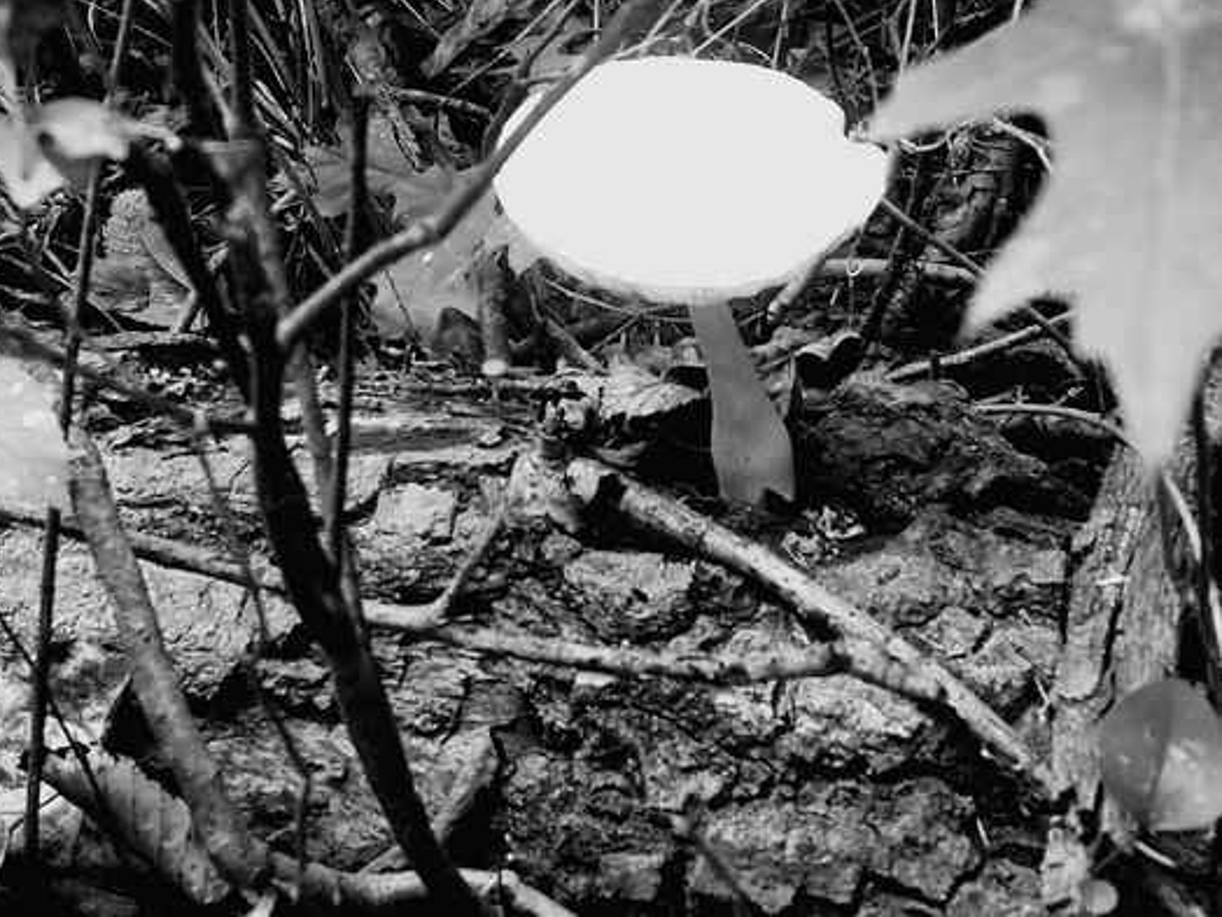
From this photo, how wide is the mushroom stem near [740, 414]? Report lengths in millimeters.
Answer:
17 millimeters
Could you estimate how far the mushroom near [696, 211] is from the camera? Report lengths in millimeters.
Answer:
525 millimeters
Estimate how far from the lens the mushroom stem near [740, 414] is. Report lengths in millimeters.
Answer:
546 millimeters
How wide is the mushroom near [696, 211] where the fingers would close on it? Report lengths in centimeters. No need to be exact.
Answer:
9 centimeters
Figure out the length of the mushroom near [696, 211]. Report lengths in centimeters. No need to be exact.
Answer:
12 centimeters
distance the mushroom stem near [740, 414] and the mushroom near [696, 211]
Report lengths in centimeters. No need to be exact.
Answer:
6 centimeters
